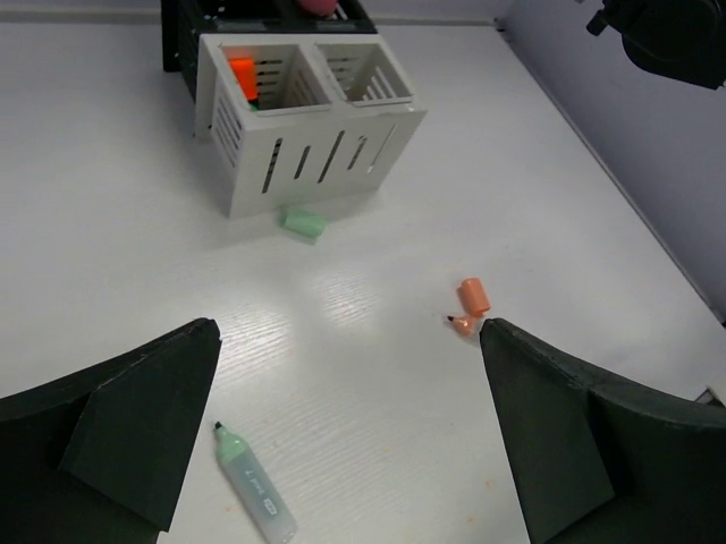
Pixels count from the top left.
Seen from the camera, the surface at 60,51 lies at a depth of 46.6 cm.
The depth at the surface at 142,86 is 48.2 cm.
Of the two, the surface at 436,51 and the surface at 272,374, the one nearest the camera is the surface at 272,374.
The estimated depth of the surface at 441,367 from the camera is 45.7 cm.
The surface at 441,367 and the surface at 272,374 sit about 17.3 cm from each other.
In this image, the depth of the surface at 276,153 is roughly 39.4 cm.
The surface at 268,143 lies at roughly 36.6 cm from the camera.
